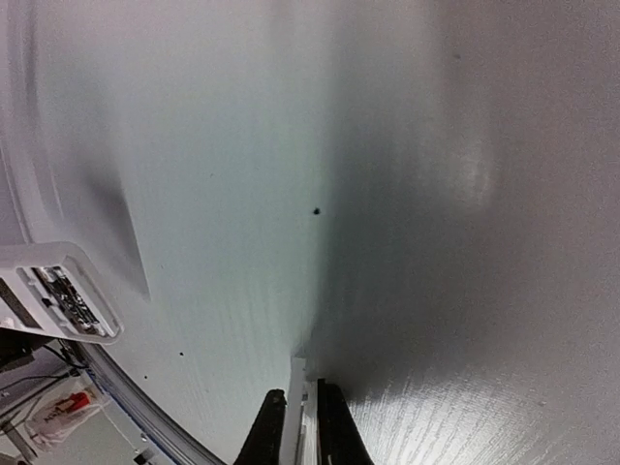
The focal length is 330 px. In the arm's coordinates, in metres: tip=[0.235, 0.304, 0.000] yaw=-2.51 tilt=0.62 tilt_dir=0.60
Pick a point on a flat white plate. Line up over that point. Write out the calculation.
Flat white plate: at (299, 387)
Going straight down, the gripper lands at: (312, 389)
Error right in the picture ≈ 0.001 m
Error up in the picture ≈ 0.010 m
Picture right, in the arm's axes = (cos(yaw), sin(yaw)) = (cos(-2.51), sin(-2.51)) = (-0.807, -0.590)
Picture up, in the arm's axes = (-sin(yaw), cos(yaw)) = (0.590, -0.807)
Move = error right · picture right + error up · picture up = 0.001 · (-0.807, -0.590) + 0.010 · (0.590, -0.807) = (0.005, -0.009) m
New position = tip + move = (0.235, 0.304) + (0.005, -0.009) = (0.240, 0.295) m
Length of the move = √(0.005² + (-0.009)²) = 0.010 m
Already lined up (within 0.02 m)? 0.010 < 0.02, so yes
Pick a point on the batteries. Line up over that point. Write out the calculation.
Batteries: at (64, 294)
Going straight down, the gripper lands at: (312, 389)
Error right in the picture ≈ -0.099 m
Error up in the picture ≈ 0.015 m
Picture right, in the arm's axes = (cos(yaw), sin(yaw)) = (cos(-2.51), sin(-2.51)) = (-0.807, -0.590)
Picture up, in the arm's axes = (-sin(yaw), cos(yaw)) = (0.590, -0.807)
Move = error right · picture right + error up · picture up = -0.099 · (-0.807, -0.590) + 0.015 · (0.590, -0.807) = (0.089, 0.046) m
New position = tip + move = (0.235, 0.304) + (0.089, 0.046) = (0.324, 0.350) m
Length of the move = √(0.089² + 0.046²) = 0.100 m
Already lined up (within 0.02 m)? 0.100 ≥ 0.02, so no
